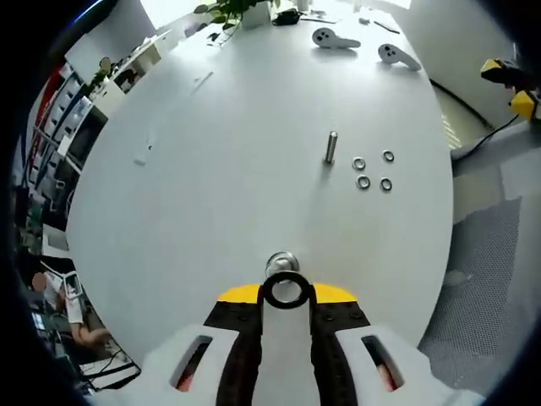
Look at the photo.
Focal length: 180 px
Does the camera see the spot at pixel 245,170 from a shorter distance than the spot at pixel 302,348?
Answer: no
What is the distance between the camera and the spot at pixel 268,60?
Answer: It's roughly 321 millimeters from the lens.
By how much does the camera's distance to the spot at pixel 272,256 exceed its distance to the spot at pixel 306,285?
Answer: My estimate is 82 millimeters.
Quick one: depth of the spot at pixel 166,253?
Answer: Maybe 219 millimeters.
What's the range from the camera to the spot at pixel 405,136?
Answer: Roughly 225 millimeters.
